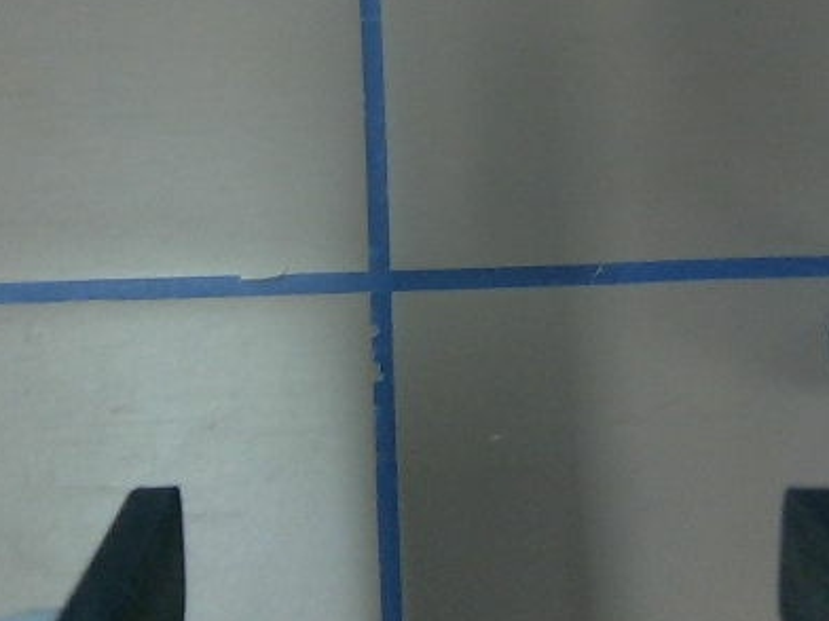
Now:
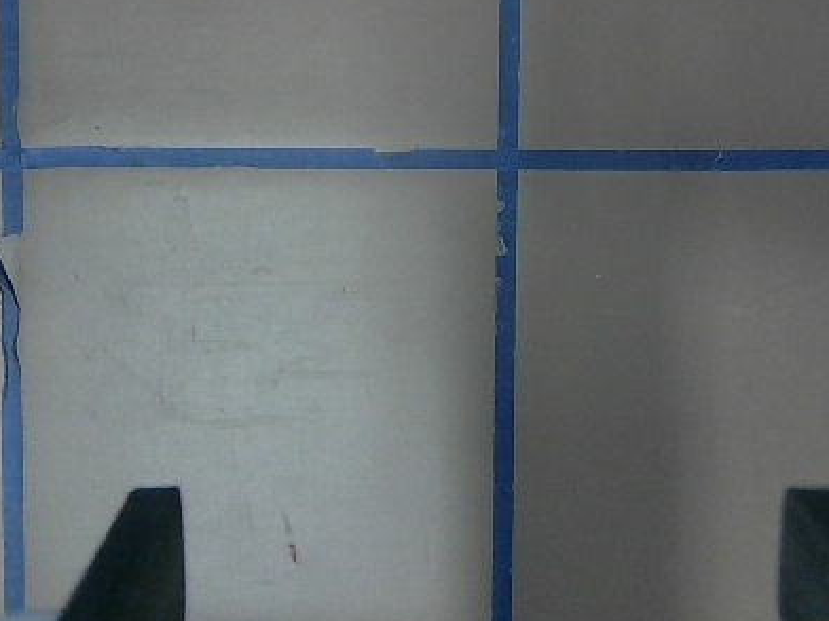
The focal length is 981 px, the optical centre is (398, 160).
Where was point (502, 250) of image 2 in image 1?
[379, 376]
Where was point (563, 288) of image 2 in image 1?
[443, 414]
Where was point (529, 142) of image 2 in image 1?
[402, 263]
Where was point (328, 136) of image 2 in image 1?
[190, 264]
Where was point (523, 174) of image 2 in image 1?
[397, 296]
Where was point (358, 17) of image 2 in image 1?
[217, 139]
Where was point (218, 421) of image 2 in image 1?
hidden
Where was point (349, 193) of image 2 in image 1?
[214, 323]
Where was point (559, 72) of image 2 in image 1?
[429, 189]
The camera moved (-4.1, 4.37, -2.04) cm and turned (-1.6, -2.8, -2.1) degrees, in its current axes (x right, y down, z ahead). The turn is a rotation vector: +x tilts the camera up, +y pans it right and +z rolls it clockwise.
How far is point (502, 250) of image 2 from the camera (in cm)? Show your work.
In image 1: (379, 376)
Lens distortion: small
With the camera's turn undone = (379, 376) rotated by (1.6, 2.8, 2.1) degrees = (420, 347)
Parallax in y = 347 − 250 = 97 px
Pixels from centre = 347 − 160 = 187 px
Depth = (focal length × move down − pixels from centre × move ahead) / parallax = (981 × 4.37 − 187 × (-2.04)) / 97 = (4286.97 − (-381.48)) / 97 = 4668.45 / 97 = 48.1 cm
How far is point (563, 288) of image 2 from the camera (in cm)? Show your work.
In image 1: (443, 414)
Lens distortion: small
With the camera's turn undone = (443, 414) rotated by (1.6, 2.8, 2.1) degrees = (482, 388)
Parallax in y = 388 − 288 = 100 px
Pixels from centre = 388 − 160 = 228 px
Depth = (focal length × move down − pixels from centre × move ahead) / parallax = (981 × 4.37 − 228 × (-2.04)) / 100 = (4286.97 − (-465.12)) / 100 = 4752.09 / 100 = 47.5 cm
